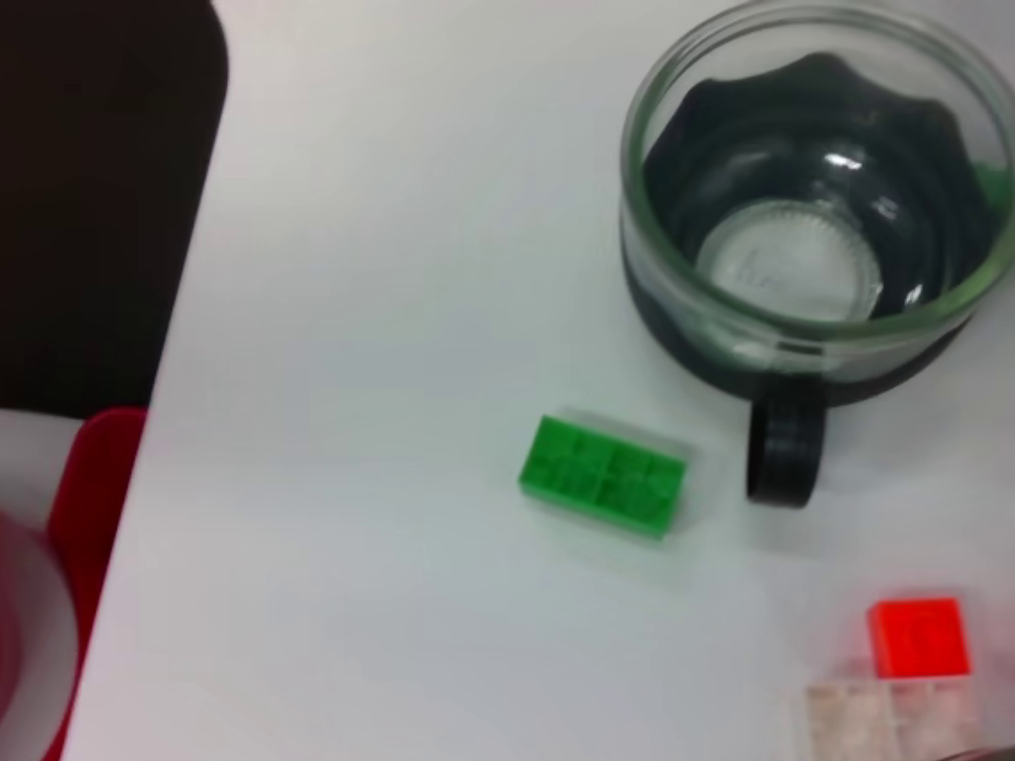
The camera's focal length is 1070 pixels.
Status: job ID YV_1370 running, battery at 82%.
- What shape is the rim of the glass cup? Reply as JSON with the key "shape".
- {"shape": "round"}
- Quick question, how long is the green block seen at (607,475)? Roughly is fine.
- 3 cm
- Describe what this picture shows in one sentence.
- A glass cup with a dark handle stands on a white surface near some small toy blocks, with dark and red things off to the left side.
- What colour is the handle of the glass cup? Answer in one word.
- Black
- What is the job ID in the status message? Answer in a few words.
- The job ID is YV_1370.
